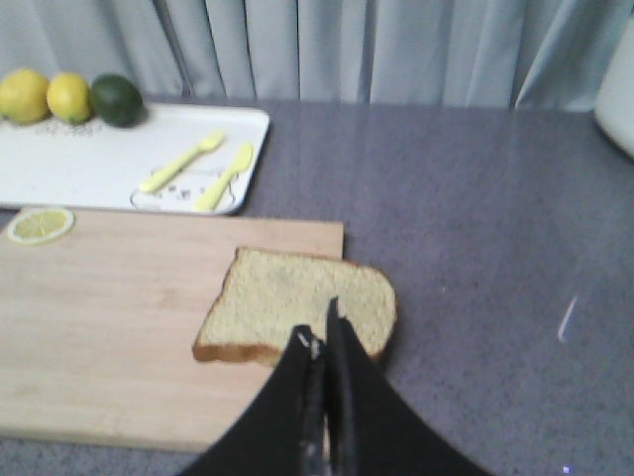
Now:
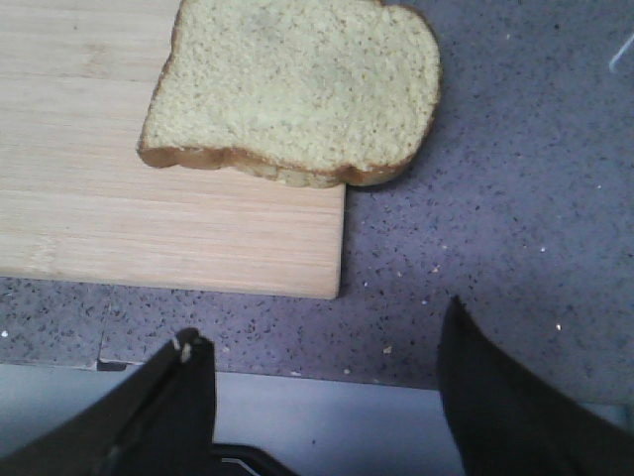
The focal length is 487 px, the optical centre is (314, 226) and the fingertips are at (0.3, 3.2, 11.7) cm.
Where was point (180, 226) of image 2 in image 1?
[215, 401]
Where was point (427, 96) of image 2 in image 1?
[388, 316]
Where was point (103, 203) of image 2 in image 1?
[160, 386]
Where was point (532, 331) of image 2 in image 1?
out of view
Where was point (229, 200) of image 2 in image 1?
[251, 383]
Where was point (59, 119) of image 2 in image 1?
[137, 333]
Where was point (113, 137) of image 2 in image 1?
[173, 343]
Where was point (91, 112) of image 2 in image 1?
[160, 328]
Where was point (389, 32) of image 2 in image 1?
[362, 280]
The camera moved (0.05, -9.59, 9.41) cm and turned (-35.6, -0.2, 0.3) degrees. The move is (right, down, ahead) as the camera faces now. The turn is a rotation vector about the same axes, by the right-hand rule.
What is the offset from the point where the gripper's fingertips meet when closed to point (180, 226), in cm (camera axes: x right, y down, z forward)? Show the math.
Match in image 1: (215, 401)
Lens distortion: small
Corrected for the turn = (215, 401) rotated by (35.6, 0.2, -0.3) degrees = (219, 88)
Disparity in y = 88 - 226 = -138 px
Pixels from centre = 88 - 226 = -138 px
Depth = (focal length * move down - pixels from centre * move ahead) / disparity = (487 * (-9.59) - (-138) * 9.41) / (-138) = (-4670.33 - (-1298.58)) / (-138) = -3371.75 / (-138) = 24.4 cm
Right of the camera = (x - centre x) * depth / focal length = (180 - 314) * 24.4 / 487 = -6.7 cm
Down from the camera = (y - centre y) * depth / focal length = (226 - 226) * 24.4 / 487 = 0.0 cm
Offset = (right, down, depth) - fingertips = (-6.7, 0.0, 24.4) - (0.3, 3.2, 11.7) = (-7.0, -3.2, 12.7) cm
Would closing now pinch that exact spot? no
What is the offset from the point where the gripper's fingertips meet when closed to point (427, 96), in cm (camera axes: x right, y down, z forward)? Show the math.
Match in image 1: (388, 316)
Lens distortion: small
Corrected for the turn = (388, 316) rotated by (35.6, 0.2, -0.3) degrees = (396, -3)
Disparity in y = -3 - 96 = -99 px
Pixels from centre = -3 - 226 = -229 px
Depth = (focal length * move down - pixels from centre * move ahead) / disparity = (487 * (-9.59) - (-229) * 9.41) / (-99) = (-4670.33 - (-2154.89)) / (-99) = -2515.44 / (-99) = 25.4 cm
Right of the camera = (x - centre x) * depth / focal length = (427 - 314) * 25.4 / 487 = 5.9 cm
Down from the camera = (y - centre y) * depth / focal length = (96 - 226) * 25.4 / 487 = -6.8 cm
Offset = (right, down, depth) - fingertips = (5.9, -6.8, 25.4) - (0.3, 3.2, 11.7) = (5.6, -10.0, 13.7) cm
Would closing now pinch that exact spot? no
